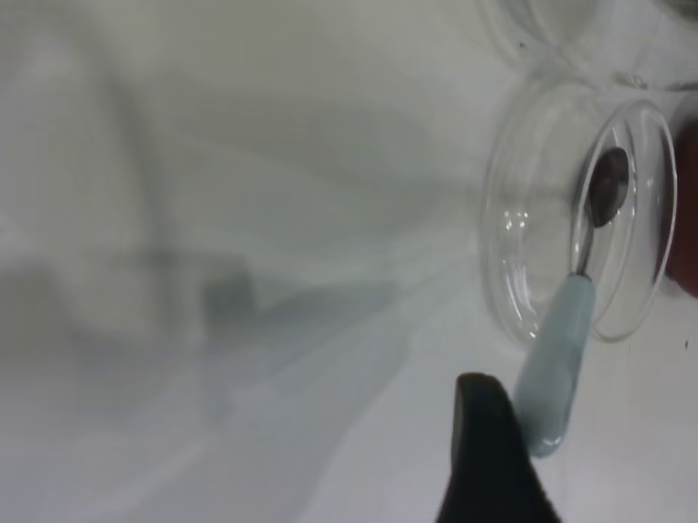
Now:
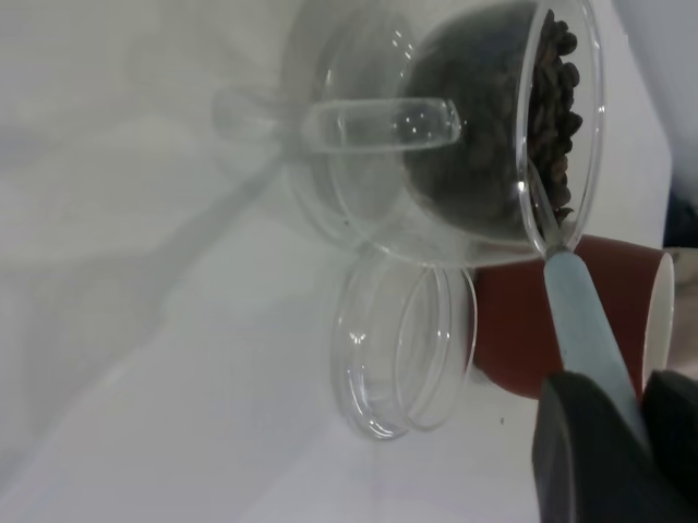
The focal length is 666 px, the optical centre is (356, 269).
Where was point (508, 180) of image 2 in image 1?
out of view
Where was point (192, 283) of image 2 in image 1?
[317, 84]
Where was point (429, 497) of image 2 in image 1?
[605, 425]
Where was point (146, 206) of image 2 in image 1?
out of view
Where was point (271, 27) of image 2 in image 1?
out of view
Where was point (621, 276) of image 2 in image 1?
out of view
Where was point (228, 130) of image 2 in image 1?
out of view
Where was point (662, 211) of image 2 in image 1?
out of view
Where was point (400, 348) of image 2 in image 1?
[580, 229]
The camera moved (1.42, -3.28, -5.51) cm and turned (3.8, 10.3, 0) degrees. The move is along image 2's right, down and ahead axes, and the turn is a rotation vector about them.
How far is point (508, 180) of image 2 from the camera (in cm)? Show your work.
Match in image 1: out of view, so can't triangulate
Depth: about 19.1 cm
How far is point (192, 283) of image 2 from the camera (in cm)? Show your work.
Match in image 1: (317, 84)
Lens distortion: small
With the camera's turn undone = (317, 84) rotated by (-3.8, -10.3, 0) degrees = (196, 127)
Disparity in y = 127 - 283 = -156 px
Pixels from centre = 127 - 269 = -142 px
Depth = (focal length * move down - pixels from centre * move ahead) / disparity = (666 * (-3.28) - (-142) * (-5.51)) / (-156) = (-2184.48 - 782.42) / (-156) = -2966.9 / (-156) = 19.0 cm
